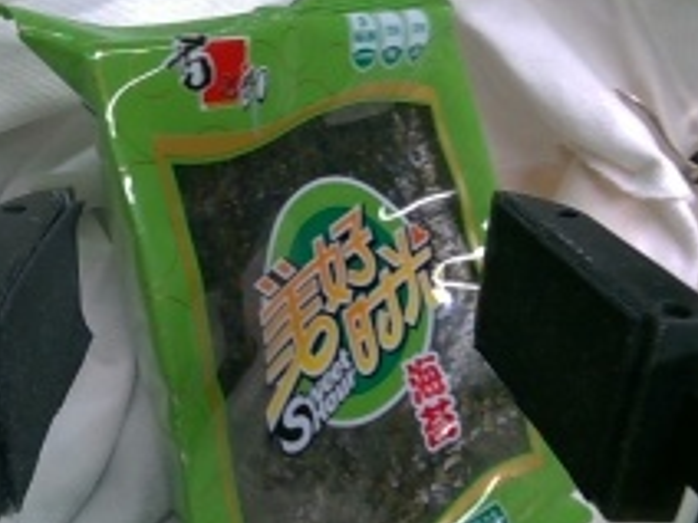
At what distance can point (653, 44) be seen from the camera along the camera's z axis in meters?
0.198

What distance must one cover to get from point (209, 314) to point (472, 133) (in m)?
0.085

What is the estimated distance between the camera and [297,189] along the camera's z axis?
5.35 inches

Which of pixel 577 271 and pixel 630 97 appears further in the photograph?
pixel 630 97

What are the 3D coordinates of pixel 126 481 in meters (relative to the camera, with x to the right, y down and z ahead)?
(-0.043, 0.042, 0.133)

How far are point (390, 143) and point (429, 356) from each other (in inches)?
1.84

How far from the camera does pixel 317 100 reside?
139 millimetres

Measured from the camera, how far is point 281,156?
0.133 meters

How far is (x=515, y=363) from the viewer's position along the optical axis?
10.3 centimetres

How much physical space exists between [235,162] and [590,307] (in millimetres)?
64

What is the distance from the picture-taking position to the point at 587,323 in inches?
3.48

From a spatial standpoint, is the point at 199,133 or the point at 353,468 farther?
the point at 353,468

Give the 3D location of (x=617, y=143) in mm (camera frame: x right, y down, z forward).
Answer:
(66, -30, 190)

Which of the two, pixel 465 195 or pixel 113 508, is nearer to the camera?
pixel 113 508

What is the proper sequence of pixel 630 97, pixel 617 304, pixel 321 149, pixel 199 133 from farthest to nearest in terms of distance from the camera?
pixel 630 97 > pixel 321 149 > pixel 199 133 > pixel 617 304

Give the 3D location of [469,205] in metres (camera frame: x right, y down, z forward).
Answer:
(0.027, -0.013, 0.171)

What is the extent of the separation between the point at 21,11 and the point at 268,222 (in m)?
0.056

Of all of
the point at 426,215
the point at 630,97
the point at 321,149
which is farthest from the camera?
the point at 630,97

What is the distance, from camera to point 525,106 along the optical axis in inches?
7.81

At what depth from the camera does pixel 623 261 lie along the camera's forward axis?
92mm

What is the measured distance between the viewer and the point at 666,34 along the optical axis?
19.4cm

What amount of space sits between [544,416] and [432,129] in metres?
0.084

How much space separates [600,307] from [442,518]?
85mm
